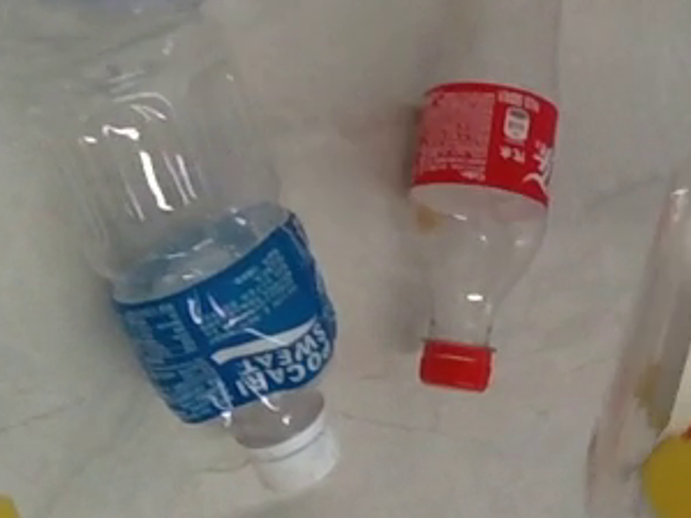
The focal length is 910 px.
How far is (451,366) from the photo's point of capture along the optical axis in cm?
37.6

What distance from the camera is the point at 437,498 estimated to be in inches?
16.77

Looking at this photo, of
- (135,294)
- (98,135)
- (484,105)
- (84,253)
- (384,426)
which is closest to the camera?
(98,135)

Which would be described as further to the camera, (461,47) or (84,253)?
(461,47)

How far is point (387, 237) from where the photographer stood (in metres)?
0.405

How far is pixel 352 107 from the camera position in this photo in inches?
15.48

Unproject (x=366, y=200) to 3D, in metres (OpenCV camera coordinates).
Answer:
(0.010, -0.026, 0.398)

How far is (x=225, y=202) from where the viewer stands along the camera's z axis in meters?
0.286

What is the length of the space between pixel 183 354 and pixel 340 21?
17.1cm

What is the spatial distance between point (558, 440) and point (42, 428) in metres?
0.282

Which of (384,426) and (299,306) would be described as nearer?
(299,306)

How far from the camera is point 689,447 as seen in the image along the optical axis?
227 millimetres

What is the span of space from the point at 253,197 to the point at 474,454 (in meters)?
0.208

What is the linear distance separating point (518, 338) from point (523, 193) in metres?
0.117

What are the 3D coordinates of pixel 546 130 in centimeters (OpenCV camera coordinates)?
(8.7, -5.5, 38.3)

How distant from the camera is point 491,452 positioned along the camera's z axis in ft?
1.478

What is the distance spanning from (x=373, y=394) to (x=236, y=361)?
120 millimetres

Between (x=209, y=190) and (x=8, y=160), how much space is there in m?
0.067

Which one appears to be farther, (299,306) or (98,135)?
(299,306)

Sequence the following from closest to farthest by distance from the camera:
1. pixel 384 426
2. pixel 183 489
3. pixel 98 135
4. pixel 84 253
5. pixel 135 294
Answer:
1. pixel 98 135
2. pixel 135 294
3. pixel 84 253
4. pixel 183 489
5. pixel 384 426

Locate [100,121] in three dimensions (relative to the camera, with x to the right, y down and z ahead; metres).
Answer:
(-0.067, -0.039, 0.262)

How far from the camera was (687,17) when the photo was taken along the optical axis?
598mm

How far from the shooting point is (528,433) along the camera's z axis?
47.1 cm
